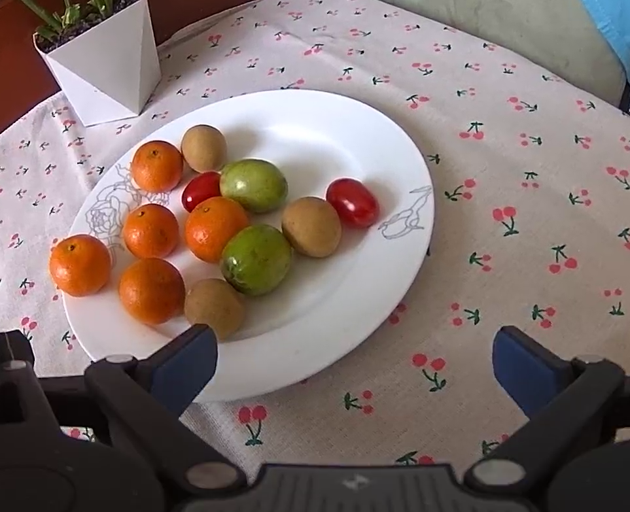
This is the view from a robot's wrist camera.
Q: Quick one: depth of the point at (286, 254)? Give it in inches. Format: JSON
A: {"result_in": 8.7}
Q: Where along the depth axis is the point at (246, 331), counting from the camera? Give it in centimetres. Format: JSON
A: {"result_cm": 22.1}
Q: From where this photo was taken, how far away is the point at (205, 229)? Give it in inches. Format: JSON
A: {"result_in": 9.1}
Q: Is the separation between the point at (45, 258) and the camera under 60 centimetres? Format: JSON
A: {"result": true}
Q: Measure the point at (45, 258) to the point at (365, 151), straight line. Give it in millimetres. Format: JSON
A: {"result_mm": 213}
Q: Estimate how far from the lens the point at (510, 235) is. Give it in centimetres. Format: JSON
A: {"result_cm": 23.0}
